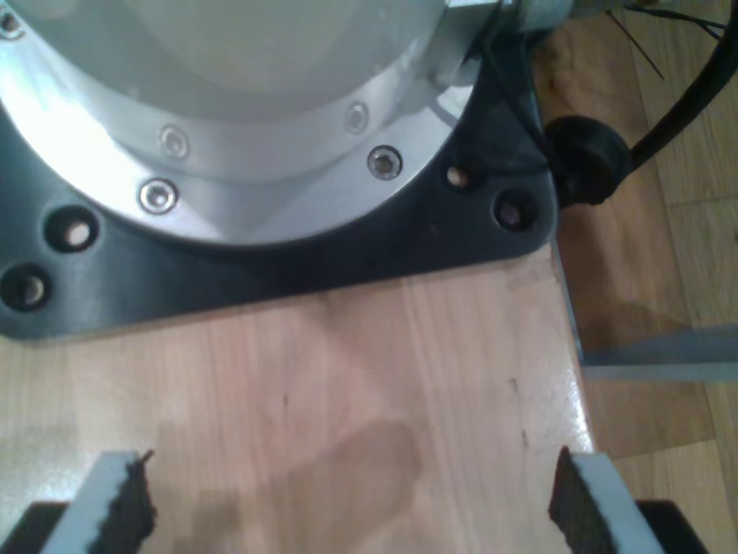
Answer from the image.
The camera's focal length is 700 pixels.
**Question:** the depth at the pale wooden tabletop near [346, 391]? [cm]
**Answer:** 18.1 centimeters.

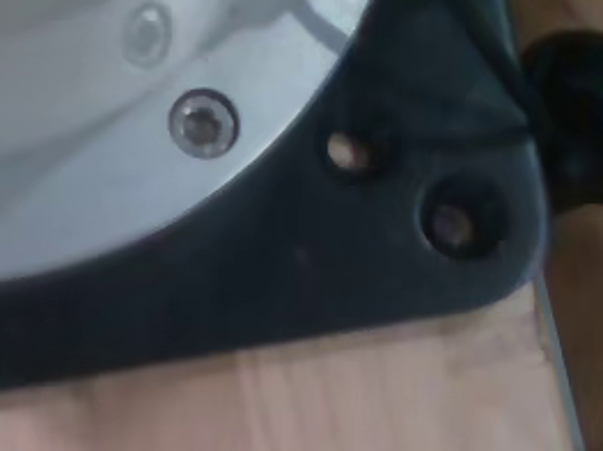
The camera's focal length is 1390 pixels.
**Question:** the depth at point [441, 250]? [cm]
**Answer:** 19.0 centimeters.

